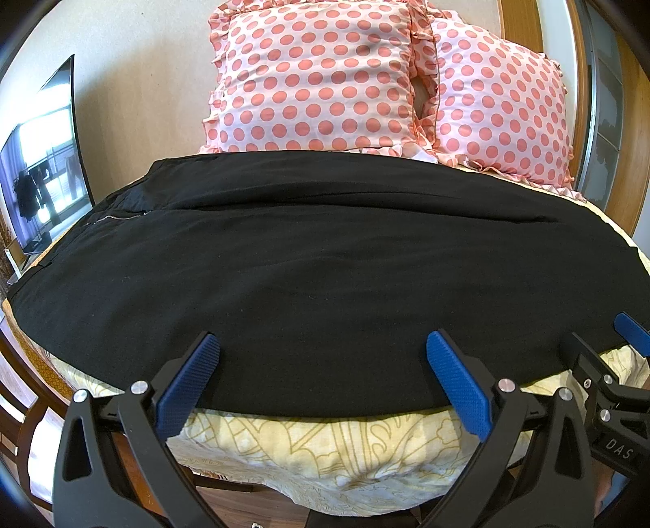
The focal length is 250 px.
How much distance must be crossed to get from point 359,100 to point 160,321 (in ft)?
1.565

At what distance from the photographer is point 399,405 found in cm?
8.8

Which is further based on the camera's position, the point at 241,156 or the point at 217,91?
the point at 217,91

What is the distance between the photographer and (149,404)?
0.057 metres

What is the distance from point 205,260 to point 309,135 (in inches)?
14.66

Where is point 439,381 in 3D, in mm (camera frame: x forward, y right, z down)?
(91, 49, 49)

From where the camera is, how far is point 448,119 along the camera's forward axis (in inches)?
16.33

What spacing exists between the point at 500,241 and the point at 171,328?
0.850 feet

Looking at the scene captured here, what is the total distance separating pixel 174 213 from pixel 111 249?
3.12 inches

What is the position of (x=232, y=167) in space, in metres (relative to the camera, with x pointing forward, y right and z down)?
(0.343, -0.140, -0.151)

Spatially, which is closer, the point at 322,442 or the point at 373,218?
the point at 322,442

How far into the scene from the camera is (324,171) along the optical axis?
312 millimetres

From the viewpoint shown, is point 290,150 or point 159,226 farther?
point 290,150

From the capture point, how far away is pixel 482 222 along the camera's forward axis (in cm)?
20.9

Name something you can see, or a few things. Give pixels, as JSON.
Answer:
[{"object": "television", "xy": [37, 179]}]

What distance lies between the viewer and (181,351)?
10.5 centimetres

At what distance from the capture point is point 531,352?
0.098 meters

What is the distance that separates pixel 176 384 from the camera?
2.66 inches
